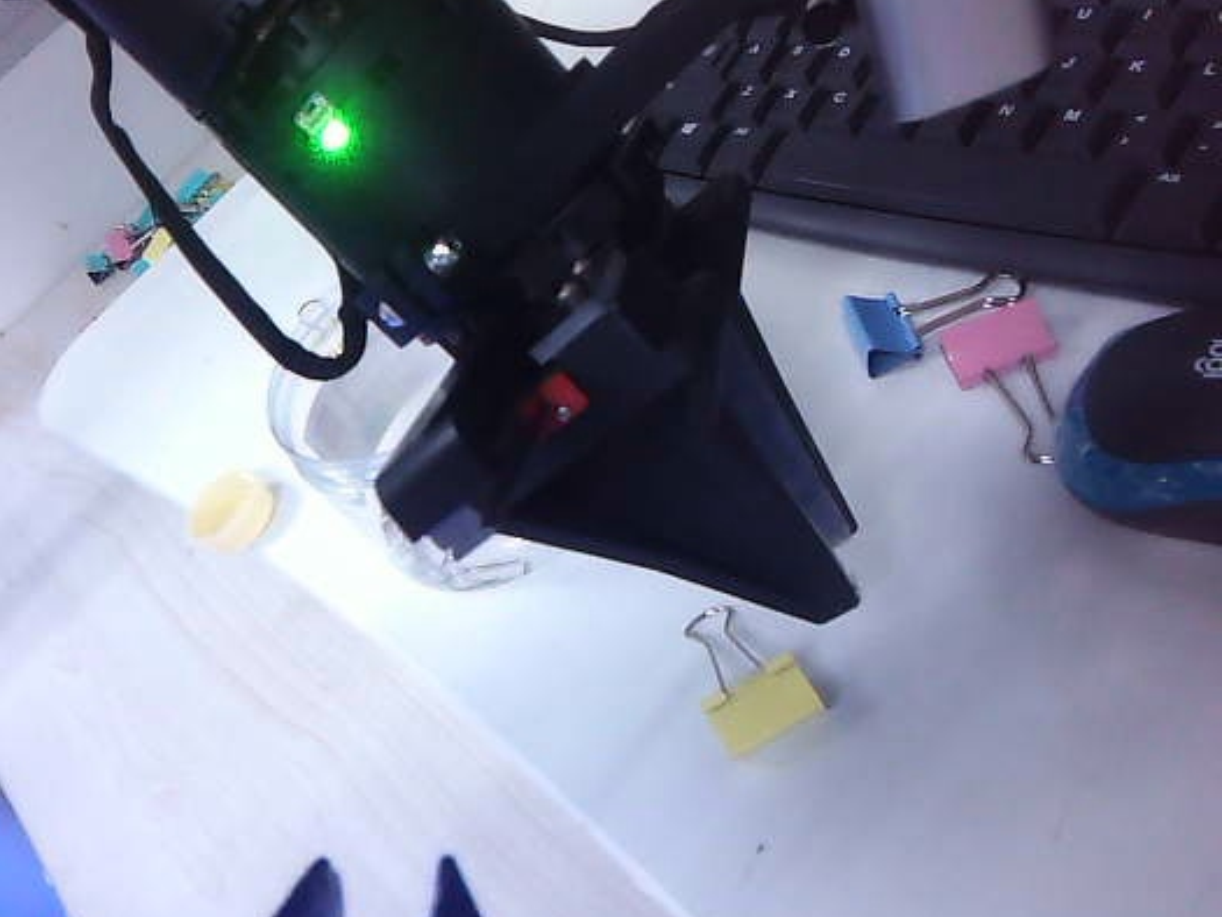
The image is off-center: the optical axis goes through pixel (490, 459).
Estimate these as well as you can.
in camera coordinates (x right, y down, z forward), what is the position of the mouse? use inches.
(5.6, -0.3, 9.2)
